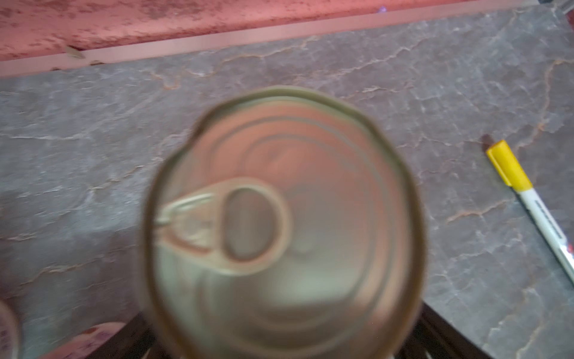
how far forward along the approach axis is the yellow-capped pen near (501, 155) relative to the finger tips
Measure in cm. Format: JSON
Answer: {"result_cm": 10.1}
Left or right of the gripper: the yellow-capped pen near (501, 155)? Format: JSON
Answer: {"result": "right"}
